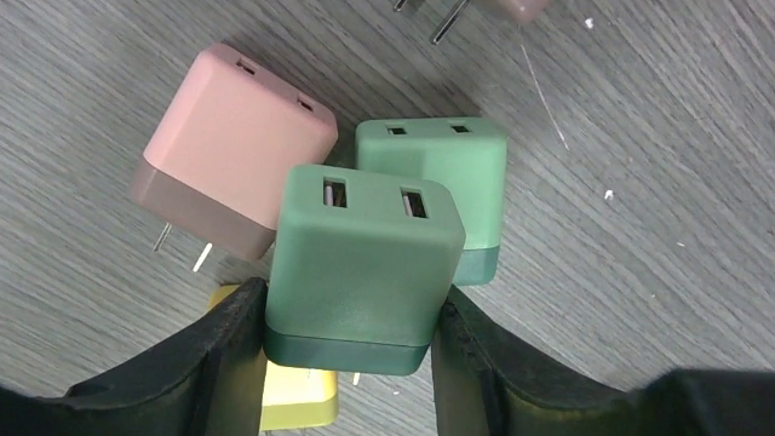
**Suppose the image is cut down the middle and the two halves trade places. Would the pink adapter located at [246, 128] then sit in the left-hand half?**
no

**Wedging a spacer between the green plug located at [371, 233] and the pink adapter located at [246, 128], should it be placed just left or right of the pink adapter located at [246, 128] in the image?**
right

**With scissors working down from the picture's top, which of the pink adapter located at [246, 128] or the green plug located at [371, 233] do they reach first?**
the pink adapter

